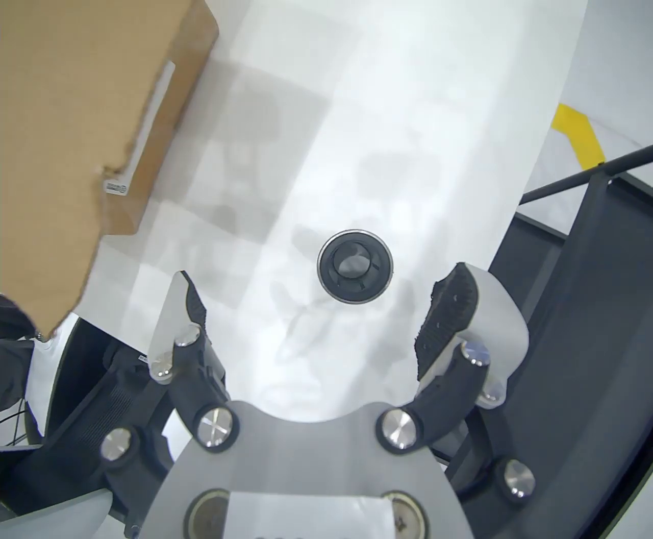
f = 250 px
Q1. How far away from the viewer does the spot at pixel (x=572, y=270) sit?
1) 16.6 cm
2) 25.3 cm
3) 38.5 cm
A1. 3) 38.5 cm

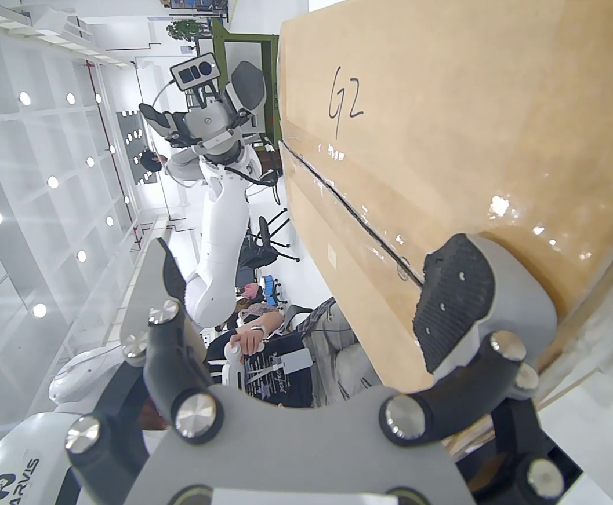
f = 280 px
Q2. How far away from the viewer does the spot at pixel (x=66, y=134) sit?
1) 785.5 cm
2) 506.6 cm
A2. 2) 506.6 cm

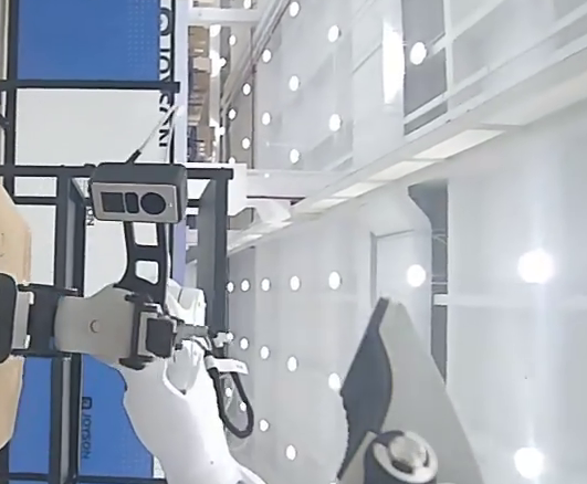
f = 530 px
Q3. How far away from the viewer does the spot at pixel (x=92, y=433) sit?
1) 296.7 cm
2) 185.1 cm
3) 475.4 cm
A3. 1) 296.7 cm

